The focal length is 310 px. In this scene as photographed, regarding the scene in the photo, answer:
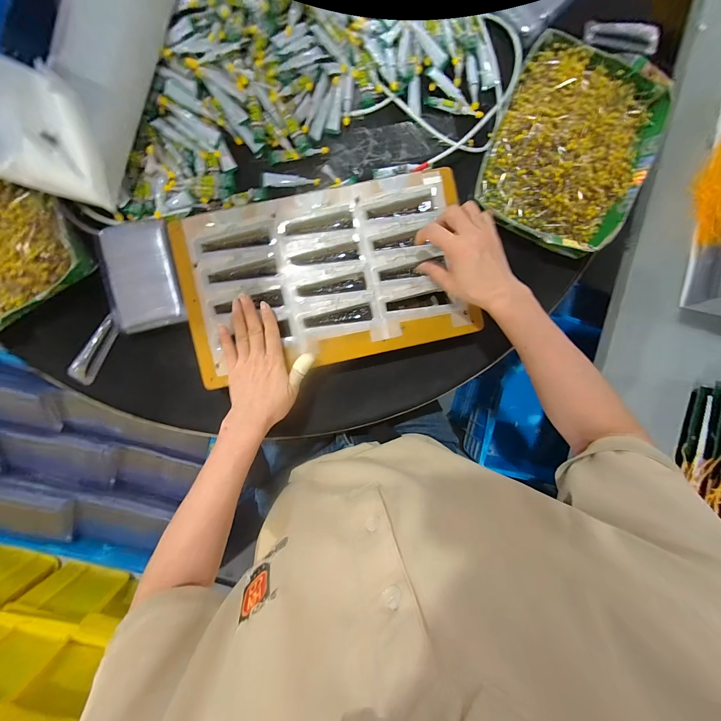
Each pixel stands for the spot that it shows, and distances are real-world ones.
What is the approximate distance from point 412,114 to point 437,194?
0.478 ft

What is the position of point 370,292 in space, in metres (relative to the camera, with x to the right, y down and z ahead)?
(0.013, -0.092, 0.414)

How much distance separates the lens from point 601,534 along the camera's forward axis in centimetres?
21.5

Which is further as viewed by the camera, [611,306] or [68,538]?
[68,538]

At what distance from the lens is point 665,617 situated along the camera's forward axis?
15.7 centimetres

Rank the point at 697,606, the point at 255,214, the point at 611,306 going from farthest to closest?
1. the point at 611,306
2. the point at 255,214
3. the point at 697,606

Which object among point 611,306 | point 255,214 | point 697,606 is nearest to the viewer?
point 697,606

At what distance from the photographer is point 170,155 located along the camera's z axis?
1.416ft

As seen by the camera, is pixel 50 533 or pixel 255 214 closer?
pixel 255 214

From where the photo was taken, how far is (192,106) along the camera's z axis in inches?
16.57

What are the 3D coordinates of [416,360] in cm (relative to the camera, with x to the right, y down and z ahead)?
(8.2, 0.0, 45.0)

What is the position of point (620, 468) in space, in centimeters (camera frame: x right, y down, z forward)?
(22.6, 9.4, 26.6)

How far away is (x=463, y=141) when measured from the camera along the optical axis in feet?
1.411

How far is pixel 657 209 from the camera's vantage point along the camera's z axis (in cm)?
49.1

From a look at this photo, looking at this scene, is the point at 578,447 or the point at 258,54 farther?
the point at 258,54

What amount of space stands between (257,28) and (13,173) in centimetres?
36.2

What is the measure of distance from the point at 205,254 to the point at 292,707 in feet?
1.444

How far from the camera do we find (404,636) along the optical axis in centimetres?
15.8

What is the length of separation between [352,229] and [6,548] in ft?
3.004

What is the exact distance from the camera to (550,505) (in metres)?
0.256

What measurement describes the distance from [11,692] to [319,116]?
911 millimetres

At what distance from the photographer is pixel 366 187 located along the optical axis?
1.351 feet

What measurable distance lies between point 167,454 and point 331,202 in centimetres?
59.9
